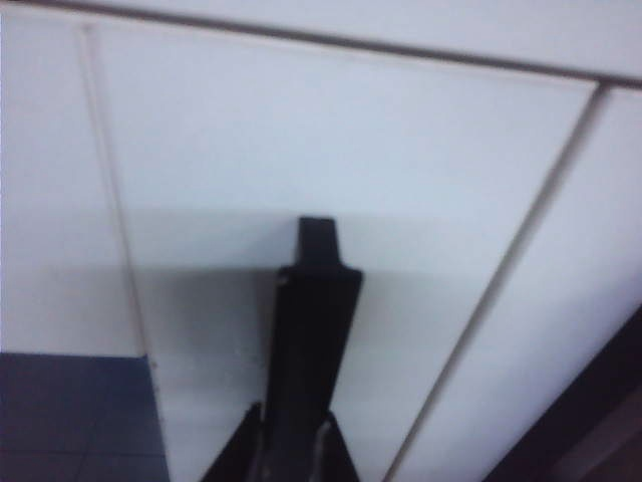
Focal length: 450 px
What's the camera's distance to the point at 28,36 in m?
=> 0.074 m
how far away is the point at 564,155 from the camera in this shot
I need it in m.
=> 0.092 m
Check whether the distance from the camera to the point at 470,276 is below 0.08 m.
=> no
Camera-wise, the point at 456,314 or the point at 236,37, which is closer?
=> the point at 236,37
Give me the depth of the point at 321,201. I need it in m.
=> 0.096 m
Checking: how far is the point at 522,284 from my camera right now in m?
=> 0.113 m
